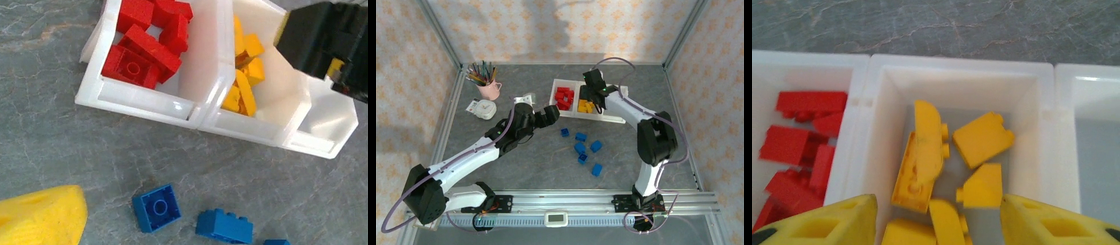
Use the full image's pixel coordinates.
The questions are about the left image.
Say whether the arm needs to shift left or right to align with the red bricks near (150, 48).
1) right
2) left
2
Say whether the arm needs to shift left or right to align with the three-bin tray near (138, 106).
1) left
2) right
1
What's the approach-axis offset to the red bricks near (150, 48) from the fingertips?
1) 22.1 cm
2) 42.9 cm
1
